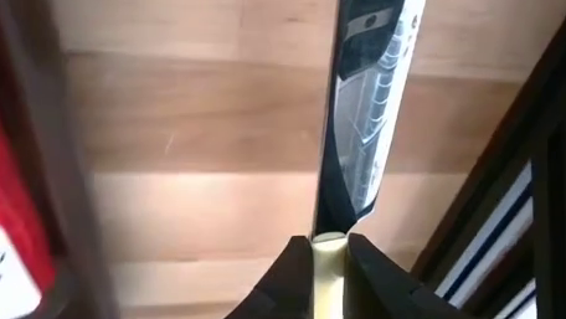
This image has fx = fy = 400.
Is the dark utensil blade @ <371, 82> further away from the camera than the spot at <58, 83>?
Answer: No
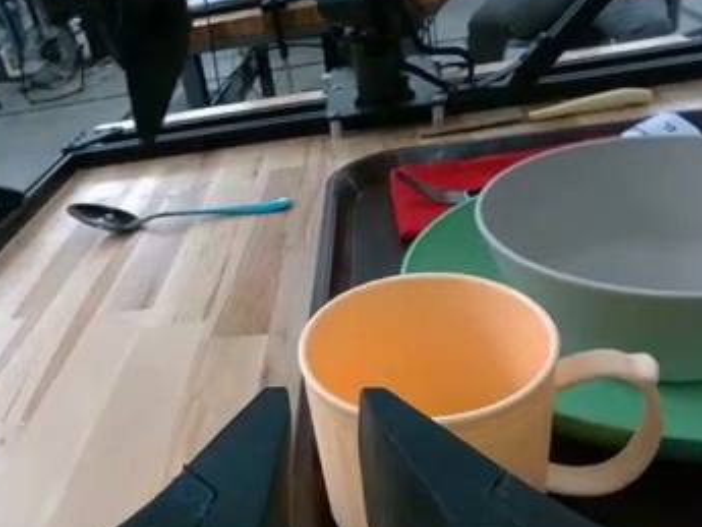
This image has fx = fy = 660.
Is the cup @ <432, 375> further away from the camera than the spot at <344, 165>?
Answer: No
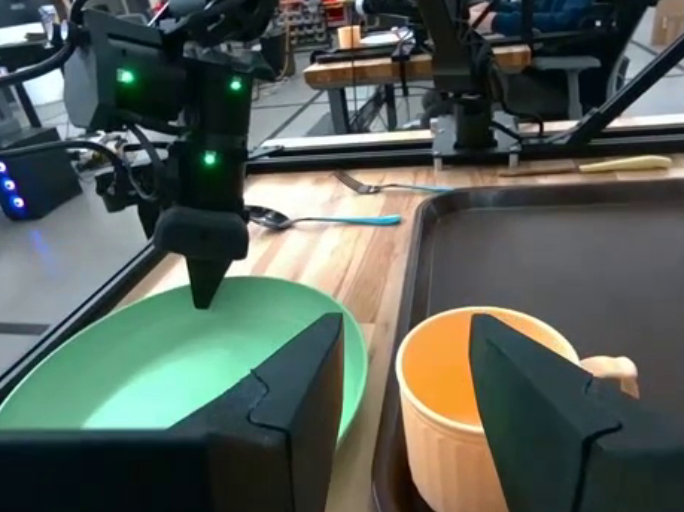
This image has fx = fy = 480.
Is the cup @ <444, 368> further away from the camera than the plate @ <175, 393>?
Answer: No
